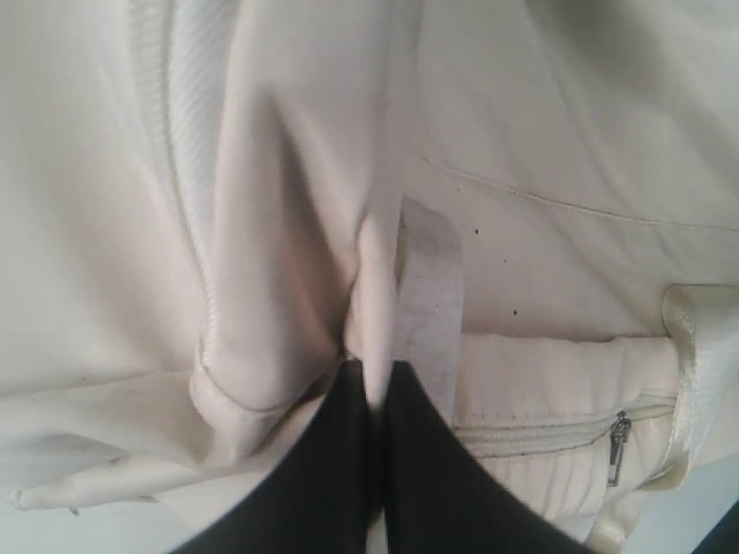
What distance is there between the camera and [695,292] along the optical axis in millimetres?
269

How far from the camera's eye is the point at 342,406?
9.4 centimetres

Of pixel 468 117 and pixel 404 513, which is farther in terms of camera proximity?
pixel 468 117

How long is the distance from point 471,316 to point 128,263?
0.133m

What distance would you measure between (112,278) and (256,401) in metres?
0.058

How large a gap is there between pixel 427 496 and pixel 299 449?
21 millimetres

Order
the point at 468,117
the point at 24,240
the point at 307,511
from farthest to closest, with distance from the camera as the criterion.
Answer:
1. the point at 468,117
2. the point at 24,240
3. the point at 307,511

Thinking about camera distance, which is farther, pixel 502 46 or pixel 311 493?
pixel 502 46

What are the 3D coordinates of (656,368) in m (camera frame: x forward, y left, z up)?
(0.256, -0.129, -0.052)

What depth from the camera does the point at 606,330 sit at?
0.857 ft

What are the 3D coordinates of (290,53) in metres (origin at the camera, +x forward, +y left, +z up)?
(0.118, 0.016, 0.041)

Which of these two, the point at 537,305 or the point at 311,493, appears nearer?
the point at 311,493

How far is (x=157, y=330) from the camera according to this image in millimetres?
156

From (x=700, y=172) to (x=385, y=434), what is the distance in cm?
24.5

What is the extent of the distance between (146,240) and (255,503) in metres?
0.104

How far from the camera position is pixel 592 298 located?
256 millimetres

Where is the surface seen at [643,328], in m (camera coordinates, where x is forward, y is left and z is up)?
(0.269, -0.129, -0.036)

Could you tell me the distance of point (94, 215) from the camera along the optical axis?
15.6 cm

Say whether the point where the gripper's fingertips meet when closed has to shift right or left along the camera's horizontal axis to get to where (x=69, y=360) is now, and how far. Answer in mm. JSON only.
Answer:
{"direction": "left", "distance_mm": 80}

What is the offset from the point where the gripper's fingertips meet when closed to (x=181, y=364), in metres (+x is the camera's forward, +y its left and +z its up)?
(0.037, 0.053, 0.001)

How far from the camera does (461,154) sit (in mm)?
217

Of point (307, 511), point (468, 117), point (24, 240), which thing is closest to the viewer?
point (307, 511)

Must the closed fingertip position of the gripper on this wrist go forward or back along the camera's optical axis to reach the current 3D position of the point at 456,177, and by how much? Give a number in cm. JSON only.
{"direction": "forward", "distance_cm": 9.9}

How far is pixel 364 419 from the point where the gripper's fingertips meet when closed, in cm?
2.8

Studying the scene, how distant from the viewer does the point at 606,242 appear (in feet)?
0.837

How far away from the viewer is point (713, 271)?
0.279 meters

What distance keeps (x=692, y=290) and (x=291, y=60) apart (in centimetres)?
23.4
